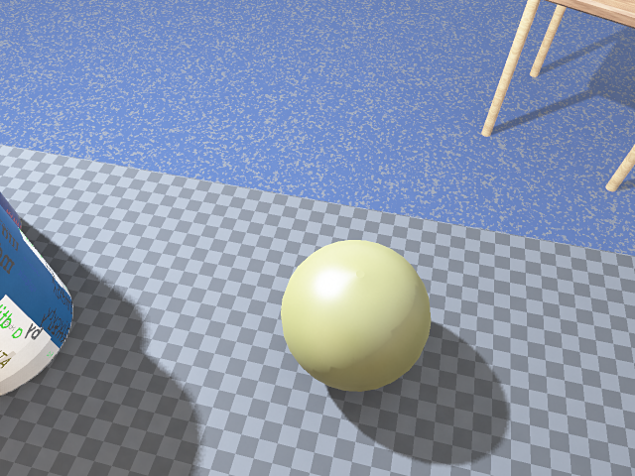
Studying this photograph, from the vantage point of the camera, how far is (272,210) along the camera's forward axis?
299mm

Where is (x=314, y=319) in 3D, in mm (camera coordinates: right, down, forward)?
(-1, 32, 191)

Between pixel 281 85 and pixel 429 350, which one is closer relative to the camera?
pixel 429 350

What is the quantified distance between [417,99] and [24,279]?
60.70 inches

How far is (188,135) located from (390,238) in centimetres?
132.9

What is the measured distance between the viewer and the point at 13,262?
0.200 m

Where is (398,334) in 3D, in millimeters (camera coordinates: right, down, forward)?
(32, 38, 189)

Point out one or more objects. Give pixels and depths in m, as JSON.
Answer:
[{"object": "ball", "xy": [355, 315], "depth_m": 0.186}]

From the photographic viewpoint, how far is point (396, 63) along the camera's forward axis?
172.3 centimetres

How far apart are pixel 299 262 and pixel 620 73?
1862mm

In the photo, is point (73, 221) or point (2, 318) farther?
point (73, 221)

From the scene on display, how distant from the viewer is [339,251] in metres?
0.203

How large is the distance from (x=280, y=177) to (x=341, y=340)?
122.9 cm

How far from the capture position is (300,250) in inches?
11.06

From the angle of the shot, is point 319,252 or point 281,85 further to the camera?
point 281,85

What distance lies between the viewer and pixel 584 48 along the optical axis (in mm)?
1782

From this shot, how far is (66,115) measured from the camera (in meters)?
1.555

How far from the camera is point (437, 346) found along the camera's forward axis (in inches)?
9.65
